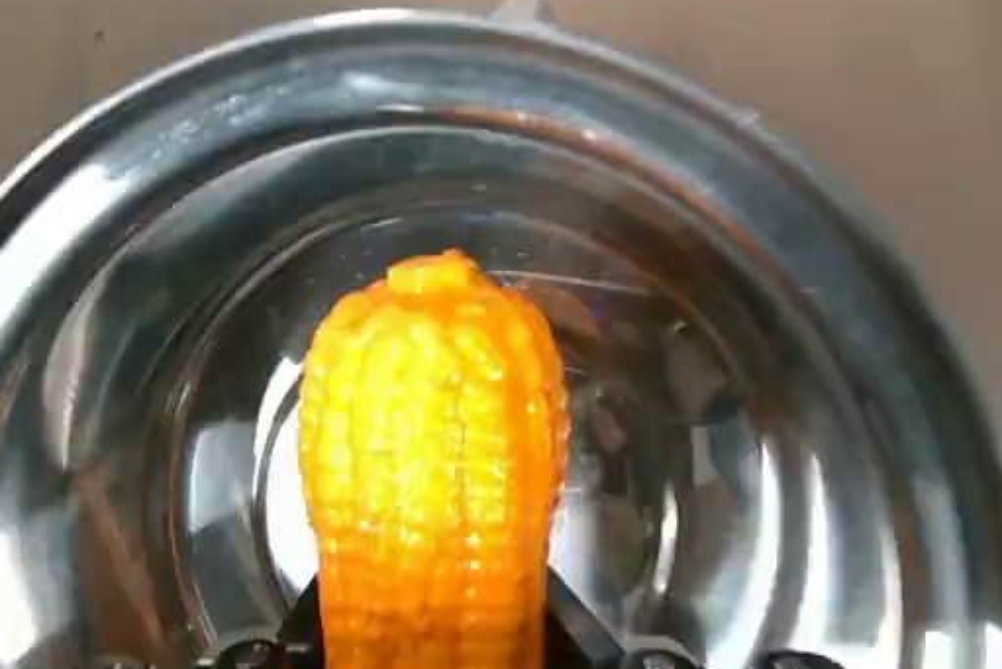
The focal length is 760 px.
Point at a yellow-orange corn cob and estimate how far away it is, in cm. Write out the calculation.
Location: (432, 414)
Edges: (312, 519), (550, 519)
Size in pixels = 550 − 312 = 238 px
Actual size ≈ 3.9 cm
Depth = focal length × actual size ÷ size in pixels = 760 × 3.9 ÷ 238 = 12.5 cm
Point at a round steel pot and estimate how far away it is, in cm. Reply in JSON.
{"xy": [797, 479], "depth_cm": 17.8}
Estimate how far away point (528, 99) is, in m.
0.16
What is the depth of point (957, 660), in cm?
15.4
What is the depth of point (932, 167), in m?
0.25
